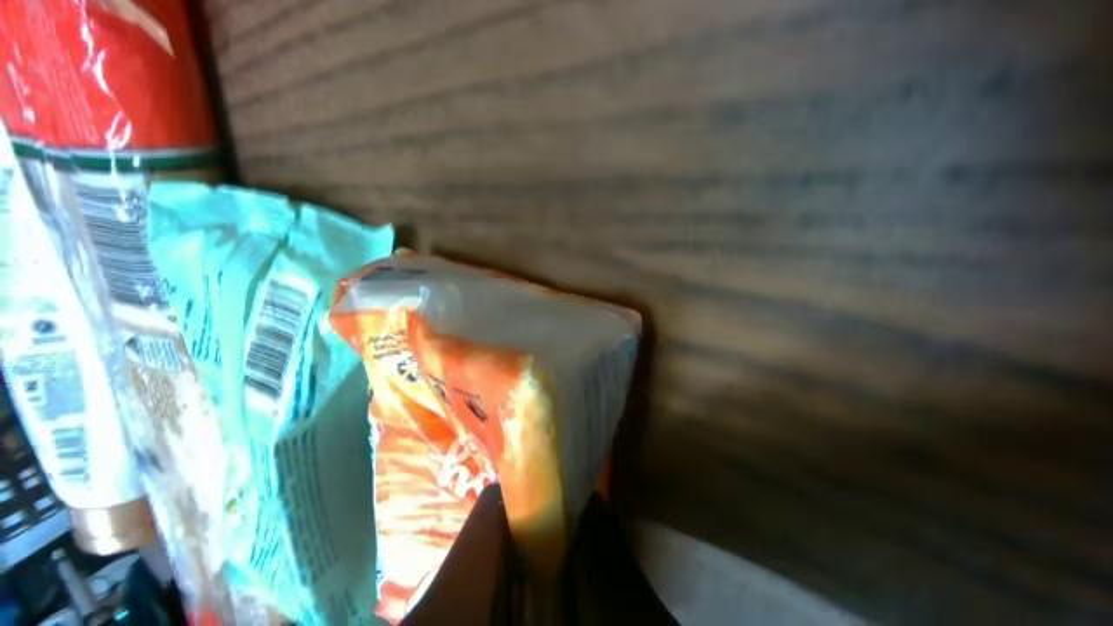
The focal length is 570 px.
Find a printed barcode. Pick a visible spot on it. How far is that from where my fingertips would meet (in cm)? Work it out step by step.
Where the fingertips would meet: pixel (550, 518), depth ≈ 9.5 cm
Printed barcode: pixel (284, 312), depth ≈ 11.7 cm
Forward = object depth − fingertip depth = 11.7 − 9.5 = 2.2 cm
Right of the fingertips ≈ -5.5 cm
Down from the fingertips ≈ -3.5 cm
Straight-line distance = √(forward² + right² + down²) = √(2.2² + (-5.5)² + (-3.5)²) = 6.9 cm
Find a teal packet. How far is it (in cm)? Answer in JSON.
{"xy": [253, 251], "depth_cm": 12.4}
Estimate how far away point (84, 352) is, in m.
0.239
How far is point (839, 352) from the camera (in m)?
0.068
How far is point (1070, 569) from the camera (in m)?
0.060
